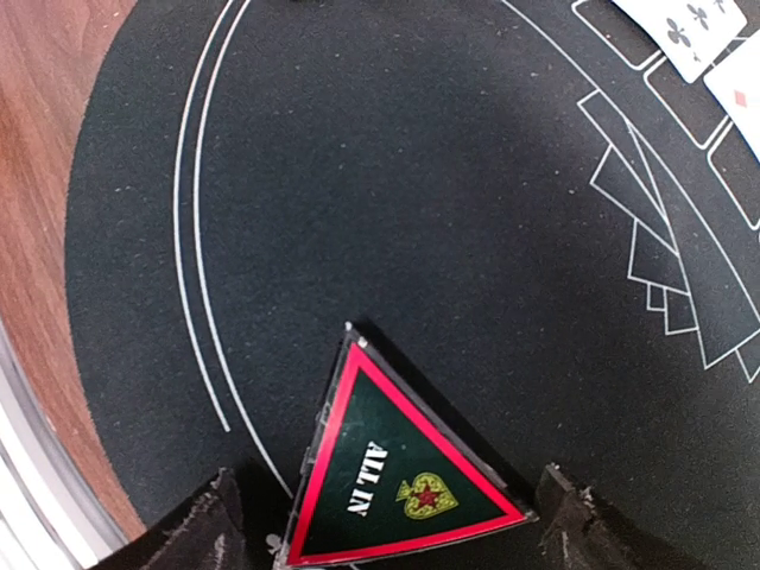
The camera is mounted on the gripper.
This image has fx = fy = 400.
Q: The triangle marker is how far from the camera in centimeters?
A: 8.5
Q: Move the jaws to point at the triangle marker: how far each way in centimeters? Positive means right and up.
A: [0.0, 1.0]
